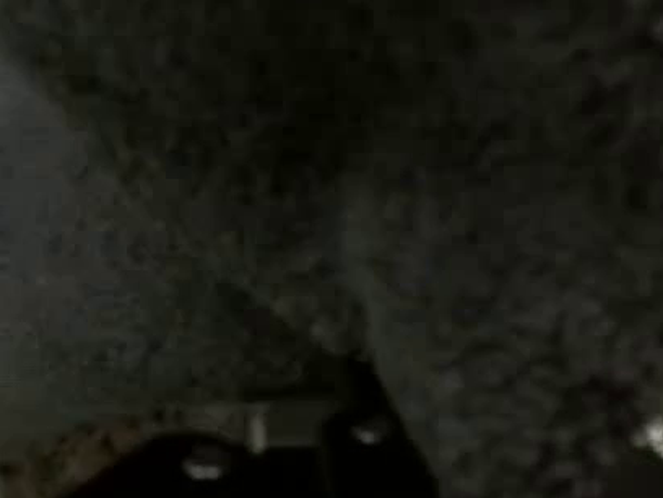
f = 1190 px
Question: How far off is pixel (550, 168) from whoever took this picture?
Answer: about 10.6 centimeters

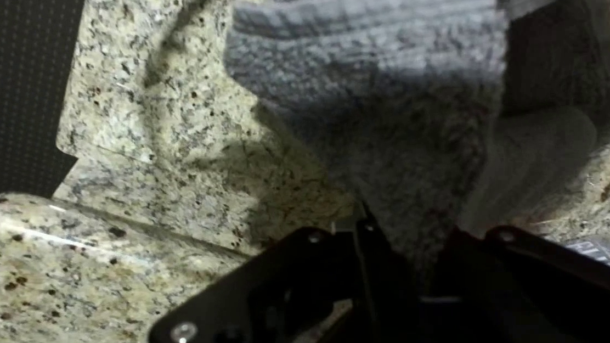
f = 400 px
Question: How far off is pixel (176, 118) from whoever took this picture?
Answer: about 34.3 centimeters

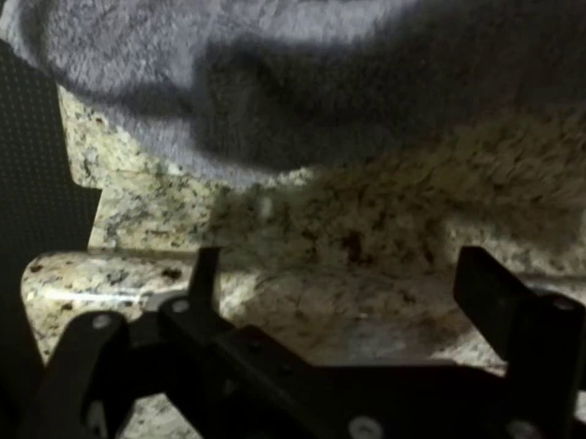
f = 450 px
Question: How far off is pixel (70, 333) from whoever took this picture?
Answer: about 10.0 centimeters

